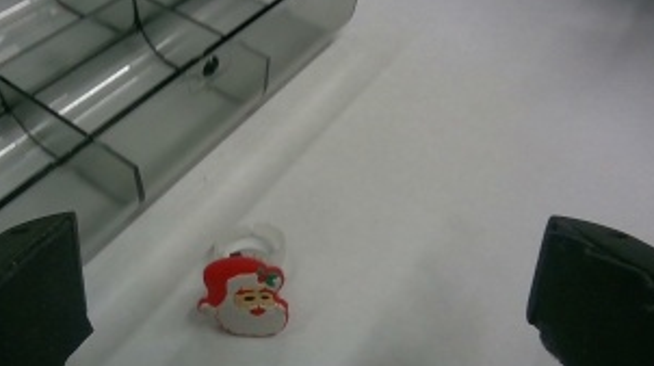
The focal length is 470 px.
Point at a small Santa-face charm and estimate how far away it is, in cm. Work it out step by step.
Pixel: (243, 304)
Edges: (208, 289), (286, 303)
Apparent span = √((286 - 208)² + (303 - 289)²) = 79 px
Physical span ≈ 2.0 cm
Depth = focal length · physical span / apparent span = 470 · 2.0 / 79 = 11.9 cm
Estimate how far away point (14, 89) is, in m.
0.136
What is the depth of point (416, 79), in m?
0.192
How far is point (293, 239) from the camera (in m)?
0.145
